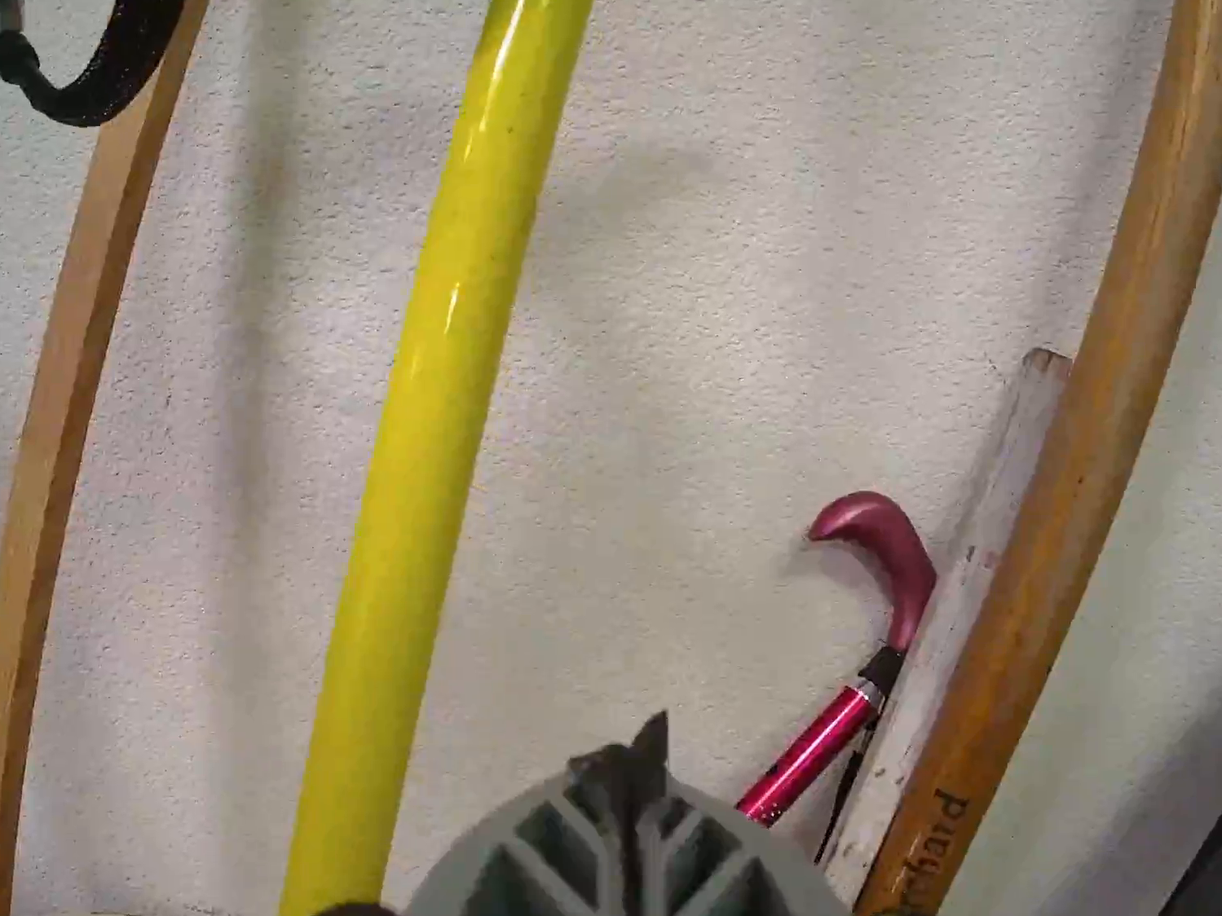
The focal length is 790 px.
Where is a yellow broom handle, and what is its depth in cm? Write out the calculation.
Pixel: (457, 314)
Edges: (391, 380), (487, 403)
Size in pixels = √((487 - 391)² + (403 - 380)²) = 99 px
Physical size ≈ 2.1 cm
Distance = focal length · physical size / size in pixels = 790 · 2.1 / 99 = 16.8 cm
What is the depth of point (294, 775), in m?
0.440
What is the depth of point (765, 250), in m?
0.344
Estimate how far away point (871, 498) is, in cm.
35.9
